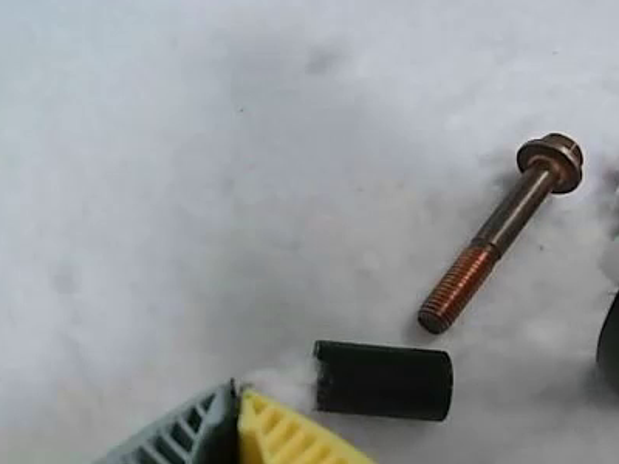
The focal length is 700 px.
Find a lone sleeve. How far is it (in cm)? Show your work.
Pixel: (386, 381)
Edges: (317, 376), (453, 387)
Size in the image = sqrt((453 - 317)^2 + (387 - 376)^2) = 136 px
Physical size: about 3.3 cm
Depth = focal length * physical size / size in the image = 700 * 3.3 / 136 = 17.0 cm
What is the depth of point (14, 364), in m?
0.181
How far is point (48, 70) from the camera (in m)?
0.233
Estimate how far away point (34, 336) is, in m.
0.186
